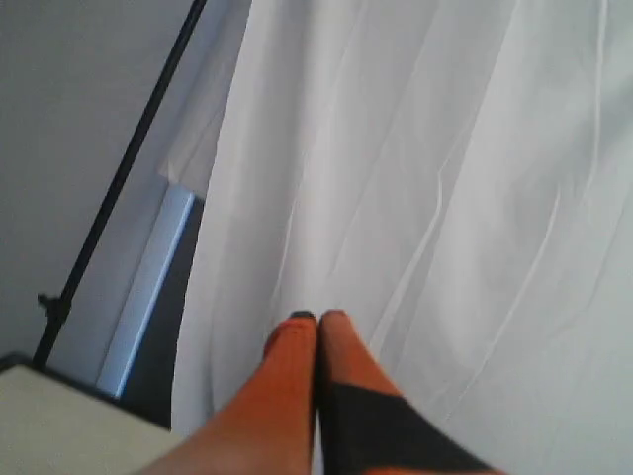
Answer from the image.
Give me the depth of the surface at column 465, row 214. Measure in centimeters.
approx. 74.3 centimeters
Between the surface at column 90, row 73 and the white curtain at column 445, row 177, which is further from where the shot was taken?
the surface at column 90, row 73
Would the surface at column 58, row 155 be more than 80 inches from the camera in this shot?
no
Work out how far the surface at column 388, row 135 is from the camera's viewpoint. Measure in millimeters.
approx. 761 millimeters
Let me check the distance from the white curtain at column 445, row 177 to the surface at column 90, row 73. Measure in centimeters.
approx. 78.9 centimeters
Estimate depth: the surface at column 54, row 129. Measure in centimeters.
approx. 108.5 centimeters
